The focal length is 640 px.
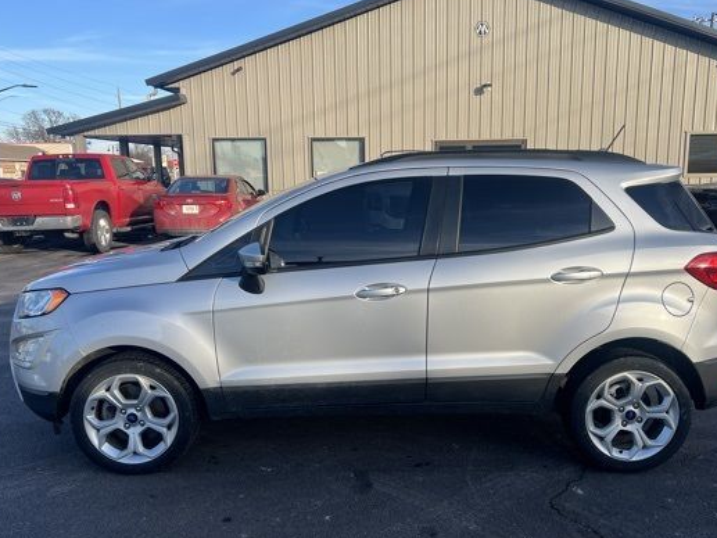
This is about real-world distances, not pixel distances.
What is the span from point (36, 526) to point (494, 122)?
14599 millimetres

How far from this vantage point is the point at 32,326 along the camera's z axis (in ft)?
12.1

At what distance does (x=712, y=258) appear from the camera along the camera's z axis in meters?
3.48

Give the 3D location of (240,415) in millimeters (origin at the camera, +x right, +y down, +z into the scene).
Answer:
(-669, 832, 3644)

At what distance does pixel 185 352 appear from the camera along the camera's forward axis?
11.6 ft

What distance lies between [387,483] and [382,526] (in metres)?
0.43

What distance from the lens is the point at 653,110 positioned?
15.6 meters

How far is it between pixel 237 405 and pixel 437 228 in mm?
1501

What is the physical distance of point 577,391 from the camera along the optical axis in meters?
3.57

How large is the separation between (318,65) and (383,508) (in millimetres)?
14458

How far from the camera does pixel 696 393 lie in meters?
3.61

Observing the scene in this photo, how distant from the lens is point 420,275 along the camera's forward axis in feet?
11.5

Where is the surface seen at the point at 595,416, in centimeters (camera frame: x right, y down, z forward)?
(137, 85, 364)

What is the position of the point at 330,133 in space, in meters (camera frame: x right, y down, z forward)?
(-0.70, -3.43, 16.42)

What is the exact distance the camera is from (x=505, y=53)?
15.8 meters

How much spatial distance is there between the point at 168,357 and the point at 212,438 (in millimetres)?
912

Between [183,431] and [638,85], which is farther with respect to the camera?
[638,85]

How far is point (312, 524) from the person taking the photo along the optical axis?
3.16 meters

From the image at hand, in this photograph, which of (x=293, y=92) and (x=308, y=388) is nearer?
(x=308, y=388)

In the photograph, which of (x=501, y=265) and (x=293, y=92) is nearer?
(x=501, y=265)

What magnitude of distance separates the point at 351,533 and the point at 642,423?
177cm
